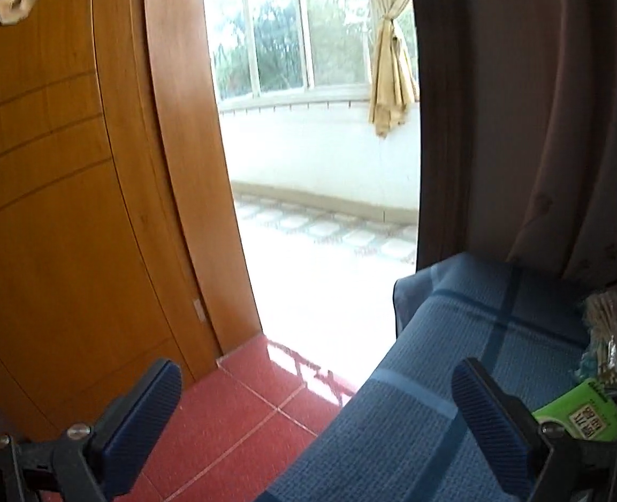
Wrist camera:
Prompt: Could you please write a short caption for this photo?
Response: A wooden door stands beside an opening to a bright area with windows, seen from between two gripper fingers.

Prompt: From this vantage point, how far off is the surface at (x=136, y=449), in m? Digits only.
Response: 0.07

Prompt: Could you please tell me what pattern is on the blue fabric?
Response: Wide crossing stripes, like a plaid

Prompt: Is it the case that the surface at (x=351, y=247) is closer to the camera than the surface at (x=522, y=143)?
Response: No

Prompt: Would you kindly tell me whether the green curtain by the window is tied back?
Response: The curtain by the window is tied back, but it is yellowish-gold rather than green.

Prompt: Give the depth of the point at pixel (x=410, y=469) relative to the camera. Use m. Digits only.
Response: 0.13

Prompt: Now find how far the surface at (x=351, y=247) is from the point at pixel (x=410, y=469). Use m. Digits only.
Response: 1.87

